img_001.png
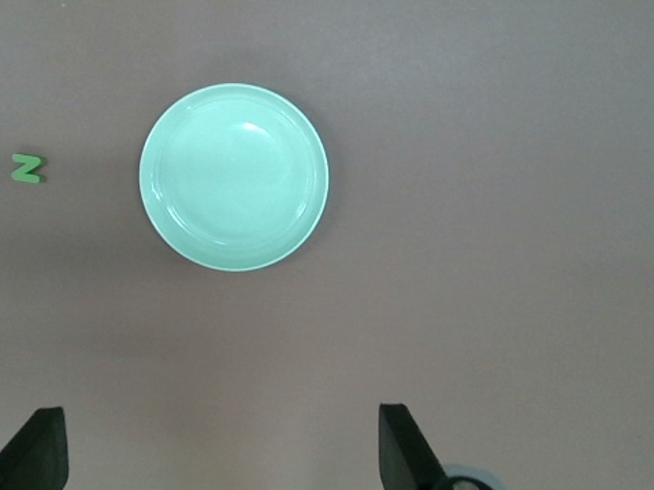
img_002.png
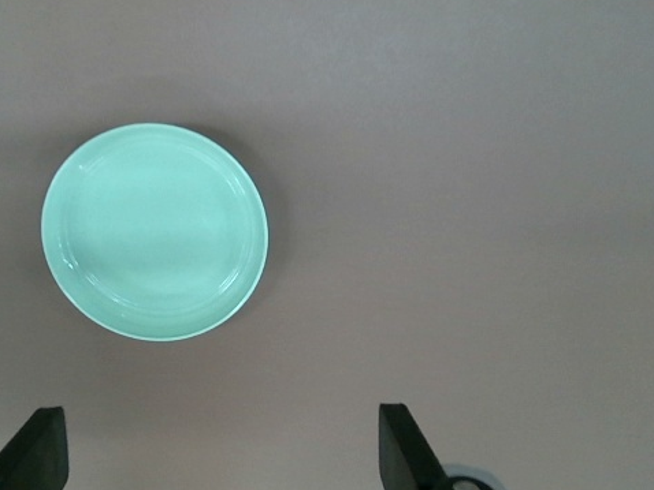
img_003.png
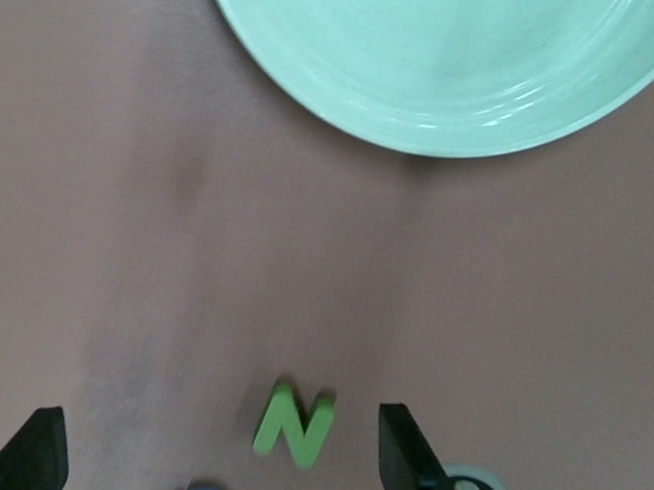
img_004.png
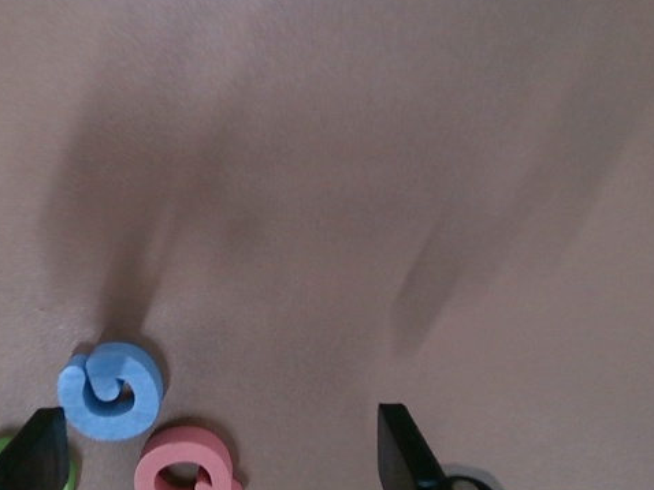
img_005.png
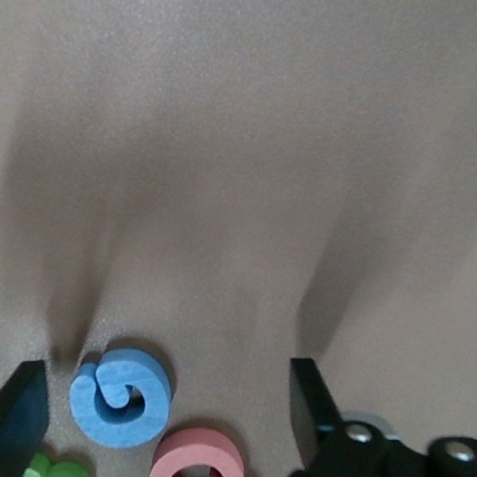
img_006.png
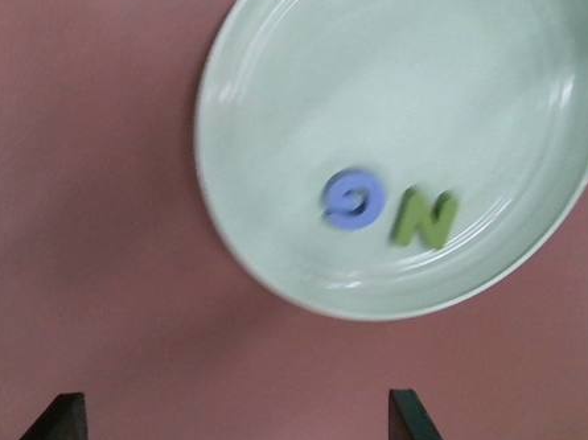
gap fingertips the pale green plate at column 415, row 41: 17.8 centimeters
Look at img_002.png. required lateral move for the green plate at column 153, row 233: left
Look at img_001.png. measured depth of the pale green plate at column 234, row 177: 57.6 centimeters
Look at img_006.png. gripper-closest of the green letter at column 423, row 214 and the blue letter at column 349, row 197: the blue letter
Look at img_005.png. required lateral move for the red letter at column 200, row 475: right
